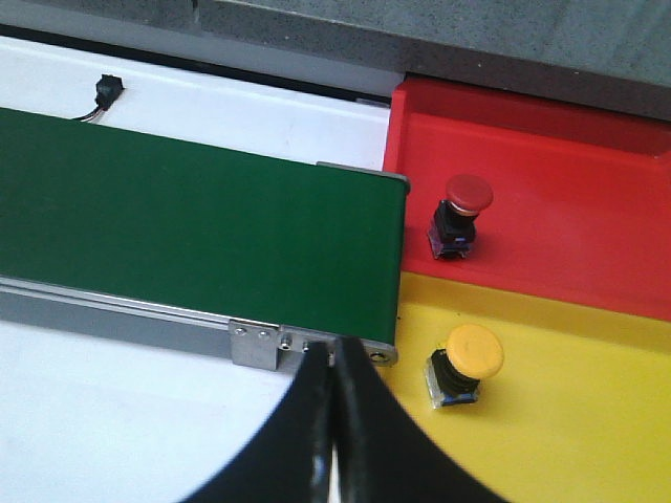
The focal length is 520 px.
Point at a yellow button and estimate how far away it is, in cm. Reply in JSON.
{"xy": [463, 365], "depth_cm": 32.9}
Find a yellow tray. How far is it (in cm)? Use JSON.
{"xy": [587, 430], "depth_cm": 38.6}
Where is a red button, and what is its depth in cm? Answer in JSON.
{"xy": [461, 215], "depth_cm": 41.6}
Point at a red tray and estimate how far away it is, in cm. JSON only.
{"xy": [566, 147], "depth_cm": 56.8}
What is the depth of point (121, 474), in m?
0.339
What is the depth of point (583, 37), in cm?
53.2
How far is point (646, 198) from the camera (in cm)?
53.6
